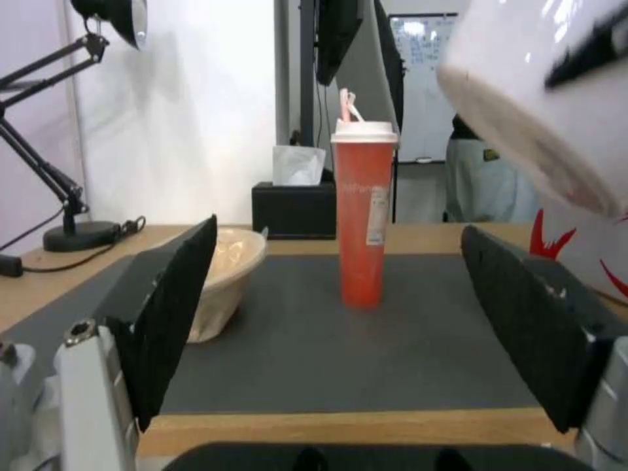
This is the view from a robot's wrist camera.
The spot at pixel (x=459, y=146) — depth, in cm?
124.5 centimetres
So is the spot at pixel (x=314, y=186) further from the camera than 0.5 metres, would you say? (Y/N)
Y
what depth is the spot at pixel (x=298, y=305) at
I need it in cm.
45.6 centimetres
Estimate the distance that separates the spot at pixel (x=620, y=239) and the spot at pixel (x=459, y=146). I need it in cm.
89.0 centimetres
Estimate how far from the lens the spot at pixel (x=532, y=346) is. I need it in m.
0.092 metres
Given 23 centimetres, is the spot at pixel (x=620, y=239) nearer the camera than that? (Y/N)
N
